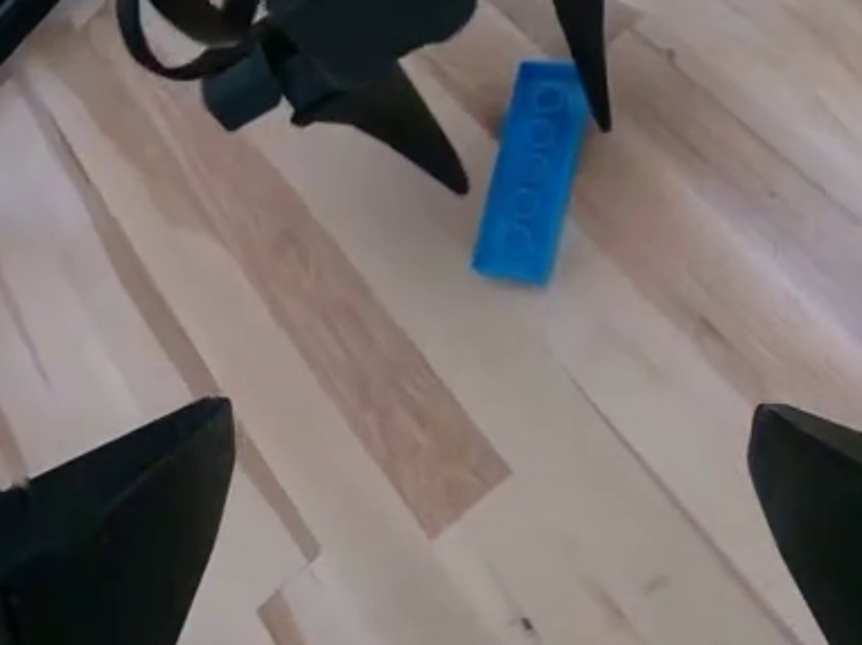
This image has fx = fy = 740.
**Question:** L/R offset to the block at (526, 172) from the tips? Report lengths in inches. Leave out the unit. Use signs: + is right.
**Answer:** +1.1

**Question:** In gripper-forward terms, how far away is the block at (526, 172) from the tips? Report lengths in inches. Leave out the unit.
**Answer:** 8.4

